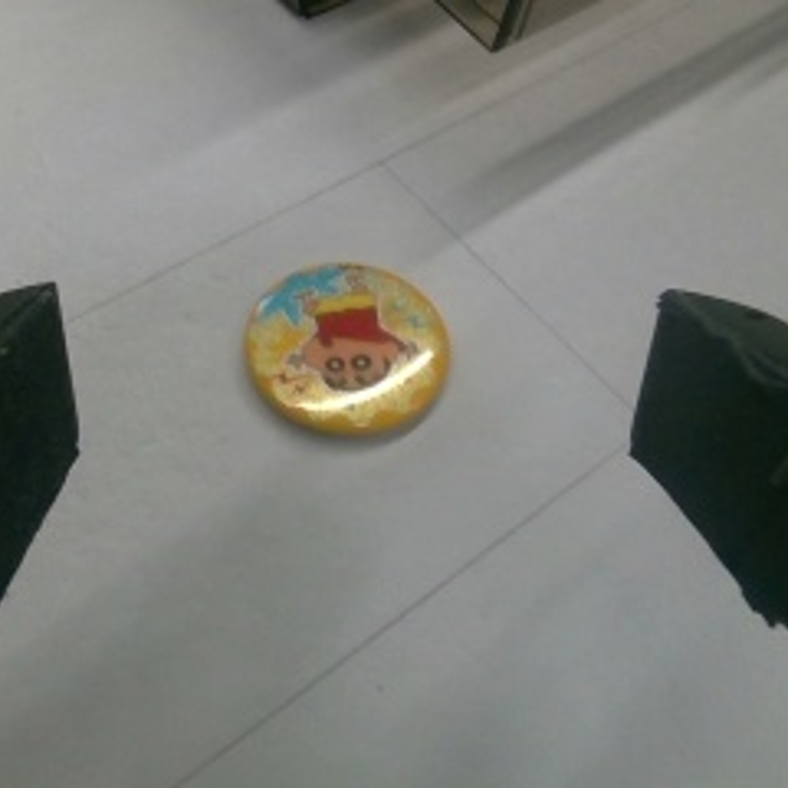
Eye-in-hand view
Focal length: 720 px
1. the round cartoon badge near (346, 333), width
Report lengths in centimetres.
4 centimetres
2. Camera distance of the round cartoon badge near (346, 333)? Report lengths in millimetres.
152 millimetres
